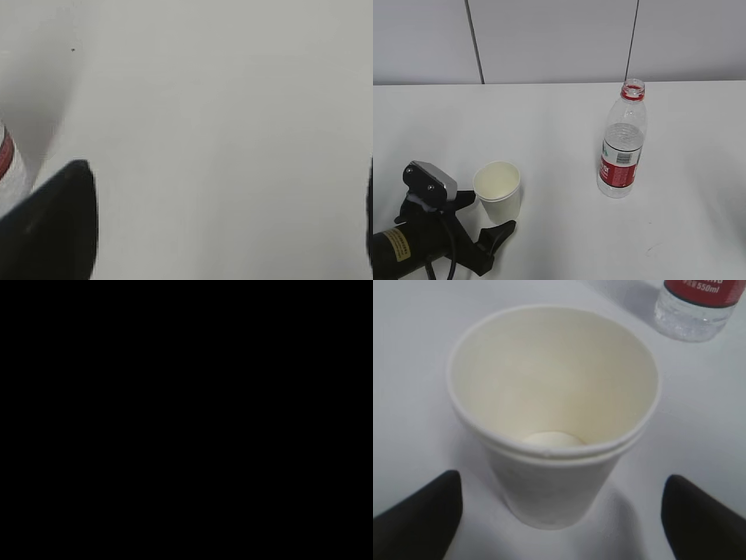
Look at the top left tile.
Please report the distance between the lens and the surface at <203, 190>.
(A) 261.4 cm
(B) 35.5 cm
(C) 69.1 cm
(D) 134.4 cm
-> B
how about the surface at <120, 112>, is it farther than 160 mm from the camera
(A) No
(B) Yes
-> B
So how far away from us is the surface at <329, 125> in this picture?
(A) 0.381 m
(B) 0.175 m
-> A
